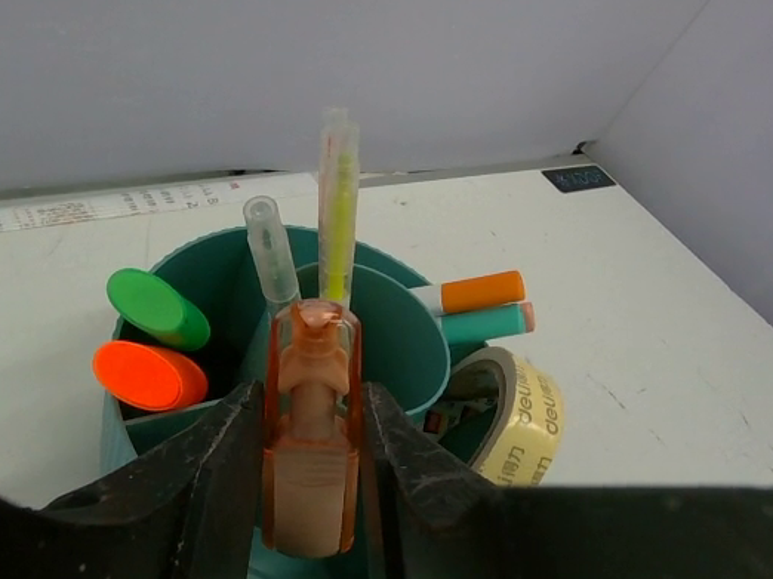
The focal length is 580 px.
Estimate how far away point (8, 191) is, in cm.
35.4
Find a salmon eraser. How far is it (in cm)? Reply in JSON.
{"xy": [308, 450], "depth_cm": 13.6}
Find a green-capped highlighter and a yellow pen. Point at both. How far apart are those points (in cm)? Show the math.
Green-capped highlighter: pixel (157, 307), depth ≈ 16.8 cm
Yellow pen: pixel (338, 191), depth ≈ 17.1 cm
Gap across the image ≈ 6.2 cm
Depth gap = 17.1 − 16.8 = 0.3 cm
Distance = √(gap across the image² + depth gap²) = √(6.2² + 0.3²) = 6.2 cm
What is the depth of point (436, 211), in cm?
46.9
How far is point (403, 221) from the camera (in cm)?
44.3
